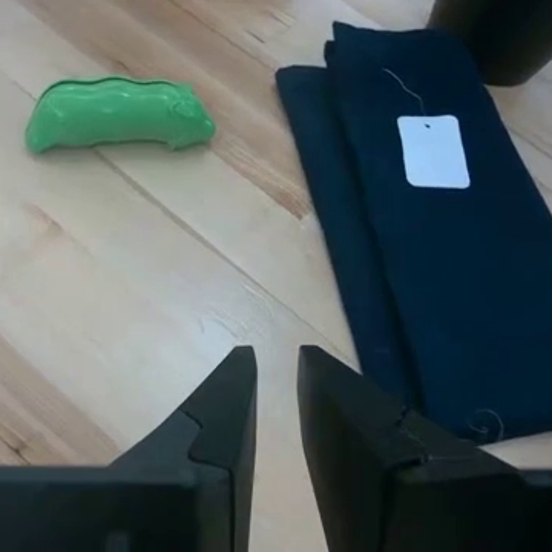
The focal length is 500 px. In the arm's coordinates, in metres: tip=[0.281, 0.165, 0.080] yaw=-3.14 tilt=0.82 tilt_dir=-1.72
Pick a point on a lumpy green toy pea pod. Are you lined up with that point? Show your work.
Lumpy green toy pea pod: pixel (111, 109)
Where the gripper would land, going straight down: (215, 436)
Gap right in the image ≈ -0.056 m
Gap up in the image ≈ 0.148 m
Image right, in the arm's axes = (cos(yaw), sin(yaw)) = (cos(-3.14), sin(-3.14)) = (-1.000, -0.002)
Image up, in the arm's axes = (-sin(yaw), cos(yaw)) = (0.002, -1.000)
Move = gap right * image right + gap up * image up = -0.056 * (-1.000, -0.002) + 0.148 * (0.002, -1.000) = (0.056, -0.148) m
Target = tip + move = (0.281, 0.165) + (0.056, -0.148) = (0.337, 0.017) m
Distance to move = sqrt(0.056^2 + (-0.148)^2) = 0.158 m
Lined up (within 0.02 m)? 0.158 >= 0.02, so no
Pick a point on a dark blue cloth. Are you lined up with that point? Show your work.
Dark blue cloth: pixel (489, 342)
Where the gripper would land, going straight down: (215, 436)
Gap right in the image ≈ 0.125 m
Gap up in the image ≈ 0.044 m
Image right, in the arm's axes = (cos(yaw), sin(yaw)) = (cos(-3.14), sin(-3.14)) = (-1.000, -0.002)
Image up, in the arm's axes = (-sin(yaw), cos(yaw)) = (0.002, -1.000)
Move = gap right * image right + gap up * image up = 0.125 * (-1.000, -0.002) + 0.044 * (0.002, -1.000) = (-0.125, -0.044) m
Target = tip + move = (0.281, 0.165) + (-0.125, -0.044) = (0.156, 0.121) m
Distance to move = sqrt((-0.125)^2 + (-0.044)^2) = 0.133 m
Lined up (within 0.02 m)? 0.133 >= 0.02, so no
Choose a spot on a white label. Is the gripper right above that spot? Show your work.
White label: pixel (434, 155)
Where the gripper would land, going straight down: (215, 436)
Gap right in the image ≈ 0.120 m
Gap up in the image ≈ 0.155 m
Image right, in the arm's axes = (cos(yaw), sin(yaw)) = (cos(-3.14), sin(-3.14)) = (-1.000, -0.002)
Image up, in the arm's axes = (-sin(yaw), cos(yaw)) = (0.002, -1.000)
Move = gap right * image right + gap up * image up = 0.120 * (-1.000, -0.002) + 0.155 * (0.002, -1.000) = (-0.120, -0.155) m
Target = tip + move = (0.281, 0.165) + (-0.120, -0.155) = (0.161, 0.010) m
Distance to move = sqrt((-0.120)^2 + (-0.155)^2) = 0.196 m
Lined up (within 0.02 m)? 0.196 >= 0.02, so no
